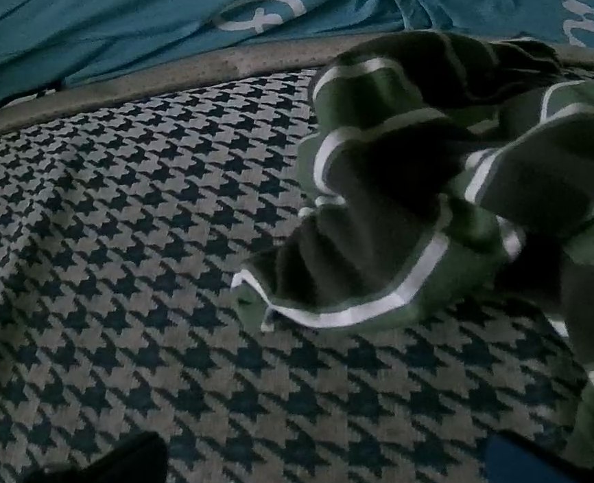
depth at pixel <562, 142>	14.5 cm
sensor-to-pixel <562, 427> distance	16.9 cm
distance from camera to pixel <165, 398>	20.5 cm
pixel <435, 280> vs pixel <435, 1> nearer	pixel <435, 280>
